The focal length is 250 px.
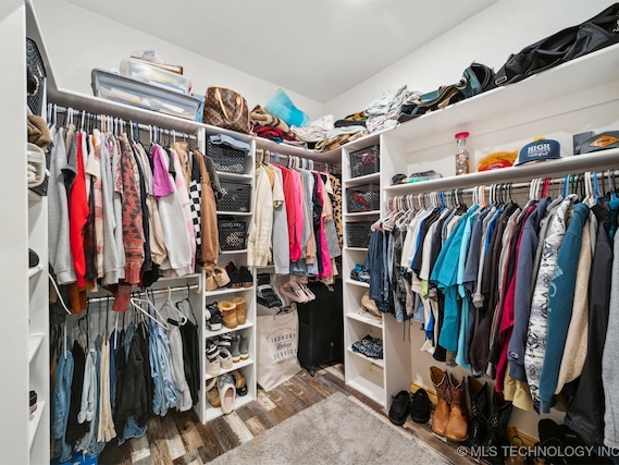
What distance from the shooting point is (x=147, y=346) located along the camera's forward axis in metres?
1.58

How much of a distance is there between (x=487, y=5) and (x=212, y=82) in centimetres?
212

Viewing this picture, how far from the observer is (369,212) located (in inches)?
79.8

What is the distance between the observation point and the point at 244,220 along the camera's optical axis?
2.05m

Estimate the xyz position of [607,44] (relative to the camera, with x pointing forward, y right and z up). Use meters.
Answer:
(1.07, 1.25, 0.79)

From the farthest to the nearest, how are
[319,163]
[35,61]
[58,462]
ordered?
1. [319,163]
2. [58,462]
3. [35,61]

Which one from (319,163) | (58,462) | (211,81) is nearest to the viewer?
(58,462)

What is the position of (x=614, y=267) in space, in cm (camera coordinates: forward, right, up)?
(90, 108, -12)

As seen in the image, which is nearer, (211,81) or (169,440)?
(169,440)

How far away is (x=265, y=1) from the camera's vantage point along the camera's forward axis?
5.33 feet

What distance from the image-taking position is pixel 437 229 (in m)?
1.55

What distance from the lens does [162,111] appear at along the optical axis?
1566 millimetres

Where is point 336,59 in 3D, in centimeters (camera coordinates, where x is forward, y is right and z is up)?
(223, 24, 153)

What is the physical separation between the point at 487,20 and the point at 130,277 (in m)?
2.73

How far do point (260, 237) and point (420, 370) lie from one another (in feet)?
5.50

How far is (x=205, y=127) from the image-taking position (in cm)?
173

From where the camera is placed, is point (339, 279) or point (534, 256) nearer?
point (534, 256)

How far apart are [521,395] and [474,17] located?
7.58ft

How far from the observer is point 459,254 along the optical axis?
4.55 feet

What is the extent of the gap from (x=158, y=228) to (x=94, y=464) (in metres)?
1.33

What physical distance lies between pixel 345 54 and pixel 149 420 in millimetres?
3192

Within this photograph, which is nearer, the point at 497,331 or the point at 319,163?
the point at 497,331

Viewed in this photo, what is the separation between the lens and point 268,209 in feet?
6.16
